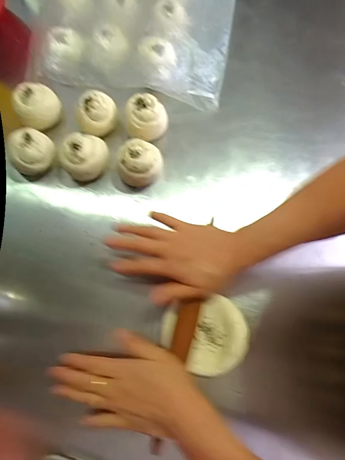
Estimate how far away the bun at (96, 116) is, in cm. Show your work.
Edges: (96, 90), (96, 136)
Physical span ≈ 7.4 cm
Span in pixels = 136 − 90 = 46 px
Focal length ≈ 320 px
Depth = focal length × physical span ÷ span in pixels = 320 × 7.4 ÷ 46 = 51.5 cm
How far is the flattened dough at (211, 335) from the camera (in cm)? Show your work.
Edges: (160, 336), (250, 336)
Physical span ≈ 11.8 cm
Span in pixels = 250 − 160 = 90 px
Depth = focal length × physical span ÷ span in pixels = 320 × 11.8 ÷ 90 = 42.0 cm
